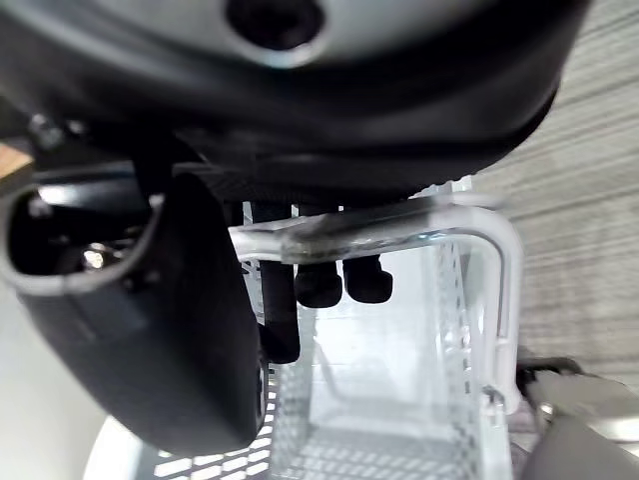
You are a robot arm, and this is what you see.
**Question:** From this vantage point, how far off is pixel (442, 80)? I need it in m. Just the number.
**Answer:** 0.048

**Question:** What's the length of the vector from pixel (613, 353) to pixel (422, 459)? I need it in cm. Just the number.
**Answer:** 44.9

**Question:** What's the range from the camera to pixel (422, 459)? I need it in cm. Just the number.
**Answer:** 35.8

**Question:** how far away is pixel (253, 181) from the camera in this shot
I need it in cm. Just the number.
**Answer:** 6.7

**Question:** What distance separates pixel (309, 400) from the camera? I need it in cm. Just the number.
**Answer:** 43.2

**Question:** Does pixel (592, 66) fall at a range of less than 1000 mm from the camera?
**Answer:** yes

